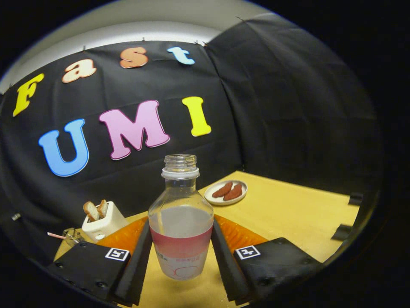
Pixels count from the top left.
Find the real distance, not the image one, between pixel x=256, y=174 and pixel x=228, y=152. Measure in m.
0.323

Tell me which of pixel x=150, y=234 and the table at x=290, y=213 sits nearer to the lens.
pixel x=150, y=234

Depth reading at the uncapped bottle at x=181, y=213? Measure in m.
0.099

